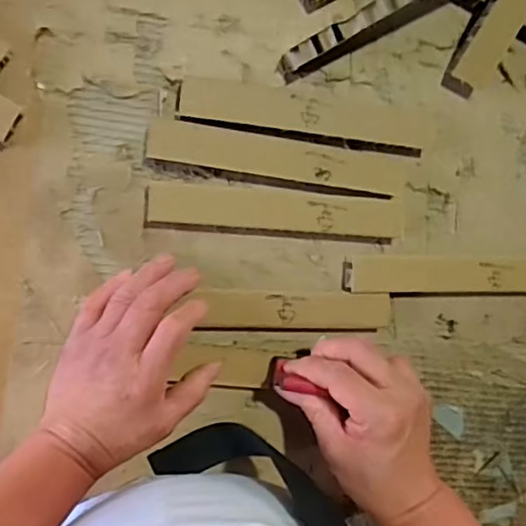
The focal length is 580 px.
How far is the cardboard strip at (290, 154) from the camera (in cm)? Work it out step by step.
Opposite edges: (147, 137), (405, 179)
Physical span ≈ 20.6 cm
Span in pixels = √((405 − 147)² + (179 − 137)²) = 261 px
Depth = focal length × physical span / span in pixels = 580 × 20.6 / 261 = 45.8 cm
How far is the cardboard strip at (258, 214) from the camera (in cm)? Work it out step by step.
Opposite edges: (146, 201), (402, 219)
Physical span ≈ 20.3 cm
Span in pixels = √((402 − 146)² + (219 − 201)²) = 257 px
Depth = focal length × physical span / span in pixels = 580 × 20.3 / 257 = 45.8 cm
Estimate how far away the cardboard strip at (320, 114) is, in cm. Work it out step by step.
Opposite edges: (179, 92), (432, 128)
Physical span ≈ 20.3 cm
Span in pixels = √((432 − 179)² + (128 − 92)²) = 256 px
Depth = focal length × physical span / span in pixels = 580 × 20.3 / 256 = 46.0 cm
